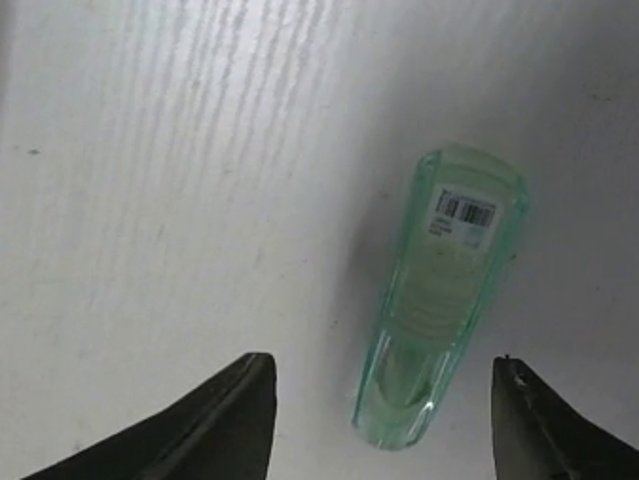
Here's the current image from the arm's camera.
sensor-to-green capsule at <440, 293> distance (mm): 179
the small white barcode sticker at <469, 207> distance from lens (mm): 170
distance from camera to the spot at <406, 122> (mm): 178
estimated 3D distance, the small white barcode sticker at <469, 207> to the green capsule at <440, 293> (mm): 23
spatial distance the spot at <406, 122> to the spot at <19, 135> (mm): 95
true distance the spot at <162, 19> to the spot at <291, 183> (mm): 47
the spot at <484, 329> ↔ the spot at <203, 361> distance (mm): 78
